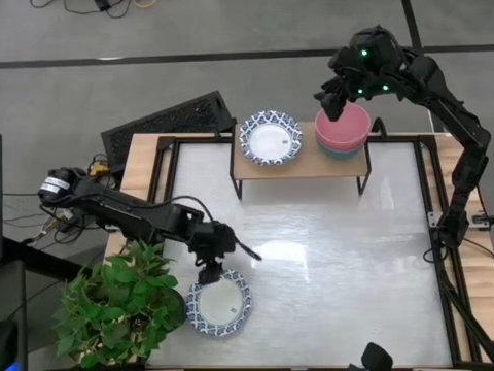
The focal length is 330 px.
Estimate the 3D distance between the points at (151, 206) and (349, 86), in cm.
50.7
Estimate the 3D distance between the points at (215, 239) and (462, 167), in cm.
55.9
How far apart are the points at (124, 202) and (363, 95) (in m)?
0.563
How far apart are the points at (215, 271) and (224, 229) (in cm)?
12.6
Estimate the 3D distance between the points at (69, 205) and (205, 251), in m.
0.317
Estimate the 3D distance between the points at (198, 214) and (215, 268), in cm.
15.0
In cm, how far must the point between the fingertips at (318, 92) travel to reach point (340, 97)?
10.4
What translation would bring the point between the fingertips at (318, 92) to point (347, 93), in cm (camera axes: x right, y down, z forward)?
5.6, 2.6, -8.4
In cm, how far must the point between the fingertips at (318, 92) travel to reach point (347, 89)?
10.8
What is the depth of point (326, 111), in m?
0.697
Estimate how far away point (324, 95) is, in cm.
69.3
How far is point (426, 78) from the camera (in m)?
0.589
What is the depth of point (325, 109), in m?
0.694
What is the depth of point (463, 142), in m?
0.654
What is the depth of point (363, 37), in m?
0.616
